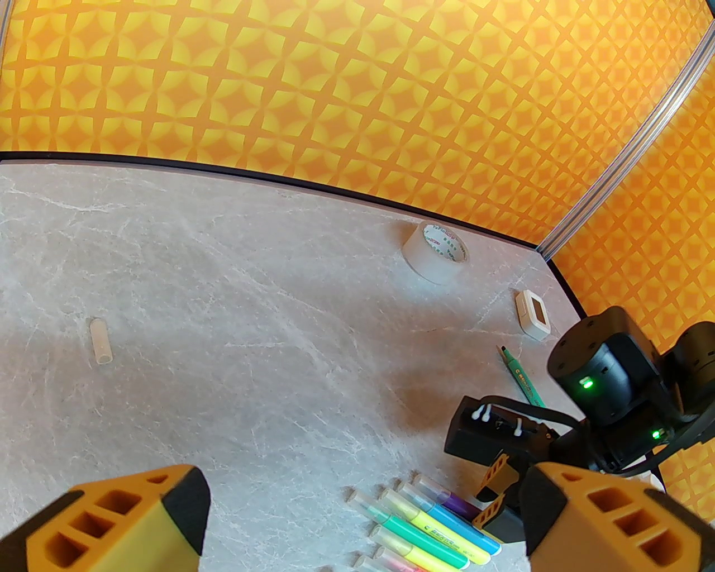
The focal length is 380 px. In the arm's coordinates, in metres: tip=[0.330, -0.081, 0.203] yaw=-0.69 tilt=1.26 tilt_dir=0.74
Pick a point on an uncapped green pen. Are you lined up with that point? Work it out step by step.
Uncapped green pen: pixel (522, 380)
Spot straight below the gripper: (227, 534)
Offset right in the image ≈ 0.354 m
Offset up in the image ≈ 0.205 m
Image right, in the arm's axes = (cos(yaw), sin(yaw)) = (cos(-0.69), sin(-0.69)) = (0.771, -0.637)
Image up, in the arm's axes = (-sin(yaw), cos(yaw)) = (0.637, 0.771)
Move = offset right × image right + offset up × image up = 0.354 × (0.771, -0.637) + 0.205 × (0.637, 0.771) = (0.404, -0.067) m
Target = tip + move = (0.330, -0.081) + (0.404, -0.067) = (0.734, -0.148) m
Length of the move = √(0.404² + (-0.067)²) = 0.410 m
Lined up (within 0.02 m)? 0.410 ≥ 0.02, so no
